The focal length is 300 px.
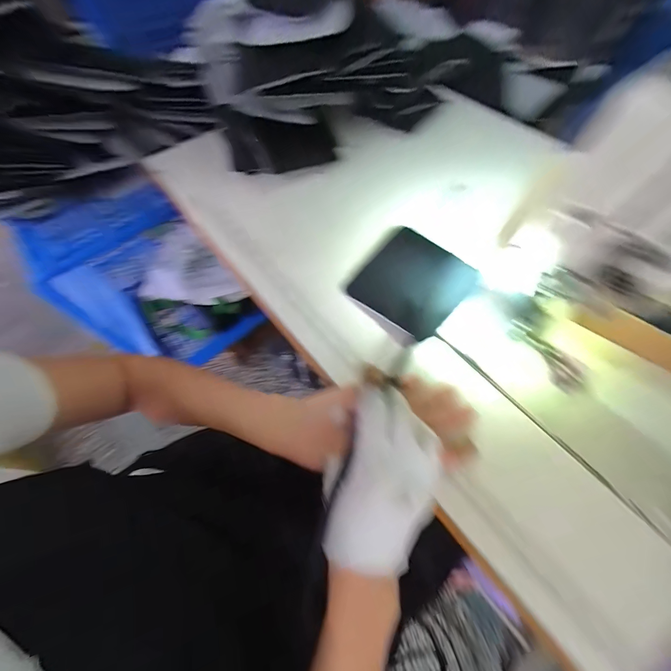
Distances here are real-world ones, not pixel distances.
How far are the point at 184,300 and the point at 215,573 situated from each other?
73.2cm

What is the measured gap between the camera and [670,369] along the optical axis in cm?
30.1

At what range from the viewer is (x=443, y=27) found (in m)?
0.746

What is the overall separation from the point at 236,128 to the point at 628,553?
0.646 m

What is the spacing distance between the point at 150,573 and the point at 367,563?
10.05 inches

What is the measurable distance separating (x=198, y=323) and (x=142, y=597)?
696 millimetres

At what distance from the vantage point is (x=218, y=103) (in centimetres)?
48.2

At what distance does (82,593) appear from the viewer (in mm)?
294

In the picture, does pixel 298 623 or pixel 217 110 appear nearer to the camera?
pixel 298 623

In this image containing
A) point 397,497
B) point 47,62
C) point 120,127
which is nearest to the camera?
point 397,497

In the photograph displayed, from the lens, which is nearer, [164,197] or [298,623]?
[298,623]

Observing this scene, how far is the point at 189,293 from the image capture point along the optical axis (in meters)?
0.878

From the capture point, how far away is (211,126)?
1.737 ft

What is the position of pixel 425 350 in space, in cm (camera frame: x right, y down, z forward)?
(9.9, 1.6, 33.4)

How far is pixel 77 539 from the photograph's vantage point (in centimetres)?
30.0

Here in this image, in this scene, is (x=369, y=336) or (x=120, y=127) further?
(x=120, y=127)

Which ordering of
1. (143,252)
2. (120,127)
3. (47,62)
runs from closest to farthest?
(47,62)
(120,127)
(143,252)

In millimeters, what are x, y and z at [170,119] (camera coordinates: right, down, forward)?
(-274, -360, 506)

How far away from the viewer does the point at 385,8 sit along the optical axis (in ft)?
1.888

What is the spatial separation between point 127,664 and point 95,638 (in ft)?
0.128

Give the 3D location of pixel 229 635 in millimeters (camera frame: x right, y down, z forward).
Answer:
(-109, 310, 314)

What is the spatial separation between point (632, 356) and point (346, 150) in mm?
474

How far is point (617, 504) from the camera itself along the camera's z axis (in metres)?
0.248
